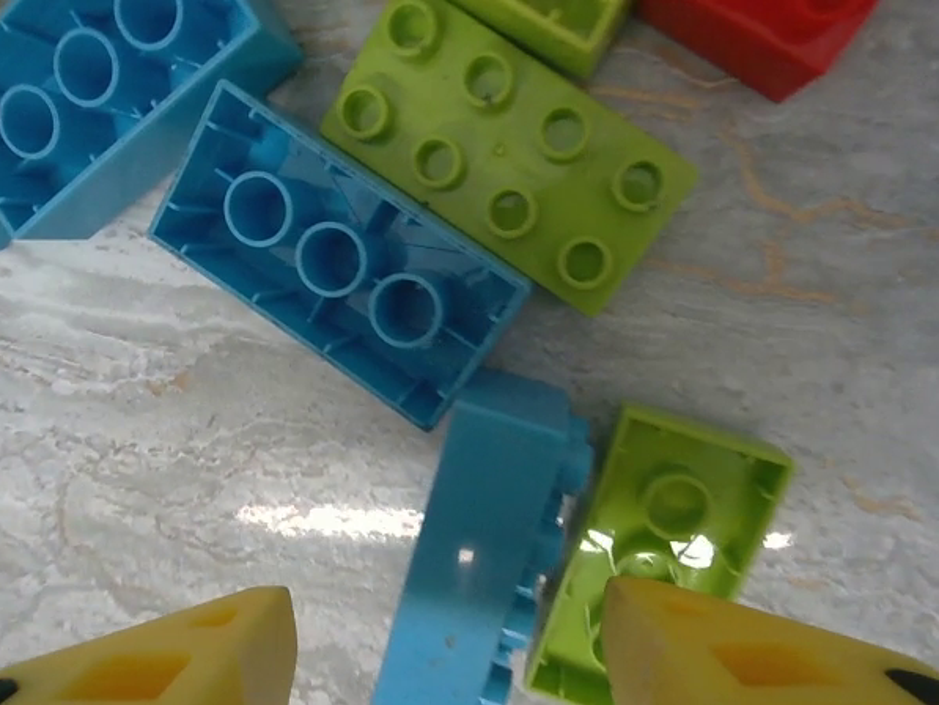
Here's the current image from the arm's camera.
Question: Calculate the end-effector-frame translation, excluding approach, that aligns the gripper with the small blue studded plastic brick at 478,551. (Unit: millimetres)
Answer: right: 5 mm and up: 1 mm

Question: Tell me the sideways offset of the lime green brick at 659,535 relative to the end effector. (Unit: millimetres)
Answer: right: 41 mm

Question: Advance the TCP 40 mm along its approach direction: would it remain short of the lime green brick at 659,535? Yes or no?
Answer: no

